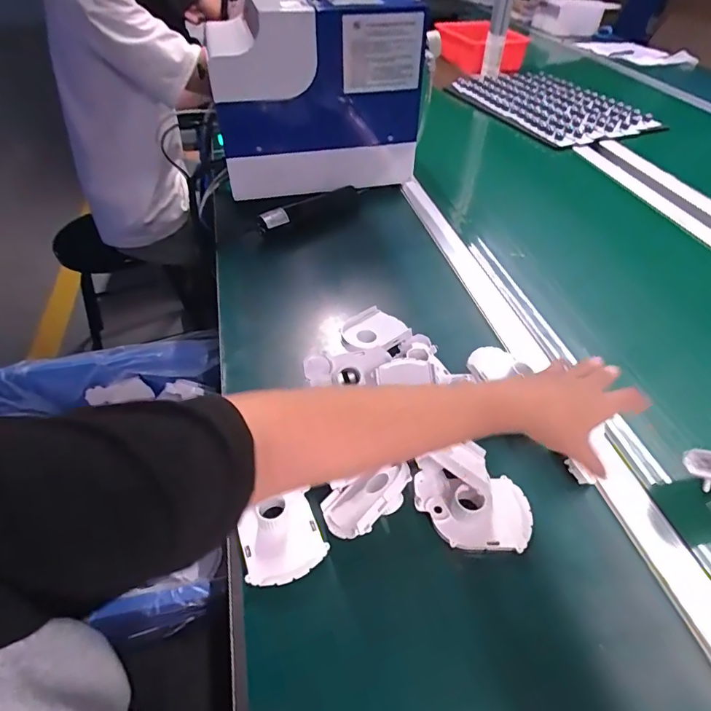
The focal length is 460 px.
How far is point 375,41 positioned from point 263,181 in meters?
0.262

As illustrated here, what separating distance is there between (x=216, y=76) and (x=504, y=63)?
0.913 m

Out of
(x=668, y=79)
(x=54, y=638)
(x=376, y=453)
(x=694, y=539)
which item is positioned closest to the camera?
(x=54, y=638)

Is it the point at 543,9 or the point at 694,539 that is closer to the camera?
the point at 694,539

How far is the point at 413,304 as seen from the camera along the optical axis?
75.6 cm

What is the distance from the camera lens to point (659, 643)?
0.352m

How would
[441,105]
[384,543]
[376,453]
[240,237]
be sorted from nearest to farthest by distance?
[376,453]
[384,543]
[240,237]
[441,105]

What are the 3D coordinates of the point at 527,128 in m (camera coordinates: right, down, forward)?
(0.396, -0.521, 1.056)

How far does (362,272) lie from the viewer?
0.764 metres

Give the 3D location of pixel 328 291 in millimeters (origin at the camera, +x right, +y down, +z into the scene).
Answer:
(-45, -106, 761)

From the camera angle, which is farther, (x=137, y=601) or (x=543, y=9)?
(x=543, y=9)

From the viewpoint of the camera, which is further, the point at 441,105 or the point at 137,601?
the point at 441,105

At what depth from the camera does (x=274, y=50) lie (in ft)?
2.227

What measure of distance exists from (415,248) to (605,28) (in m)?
1.460

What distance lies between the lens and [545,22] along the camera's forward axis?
62.11 inches

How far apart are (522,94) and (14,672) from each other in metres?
1.368

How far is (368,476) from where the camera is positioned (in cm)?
42.7

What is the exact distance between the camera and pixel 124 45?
76.4 cm

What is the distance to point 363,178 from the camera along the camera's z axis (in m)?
0.809

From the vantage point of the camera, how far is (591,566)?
0.389 m

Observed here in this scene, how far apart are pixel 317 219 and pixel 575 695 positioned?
2.199 feet

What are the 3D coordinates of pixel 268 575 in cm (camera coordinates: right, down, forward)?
(-7.1, 17.9, 37.4)

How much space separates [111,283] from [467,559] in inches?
54.91
